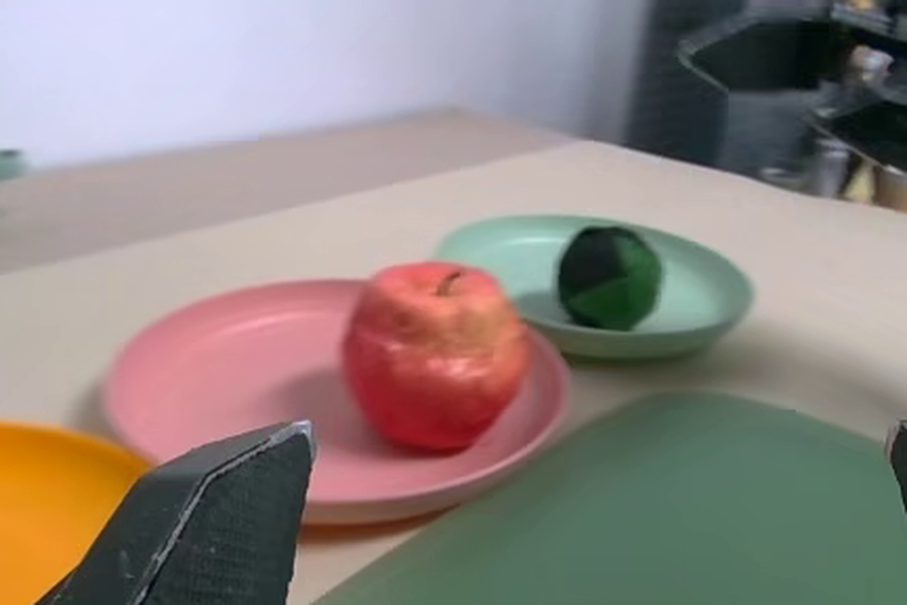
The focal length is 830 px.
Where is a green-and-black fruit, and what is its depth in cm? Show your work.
Pixel: (607, 280)
Endpoints: (559, 269), (659, 286)
Size in the image = √((659 - 559)² + (286 - 269)²) = 101 px
Physical size ≈ 5.4 cm
Distance from the camera = focal length · physical size / size in the image = 830 · 5.4 / 101 = 44.4 cm
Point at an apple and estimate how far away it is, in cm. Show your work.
Pixel: (435, 353)
Endpoints: (343, 357), (528, 357)
Size in the image = 528 - 343 = 185 px
Physical size ≈ 7.4 cm
Distance from the camera = focal length · physical size / size in the image = 830 · 7.4 / 185 = 33.2 cm
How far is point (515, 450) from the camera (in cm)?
33.5
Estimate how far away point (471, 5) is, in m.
0.93
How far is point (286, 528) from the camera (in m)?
0.09
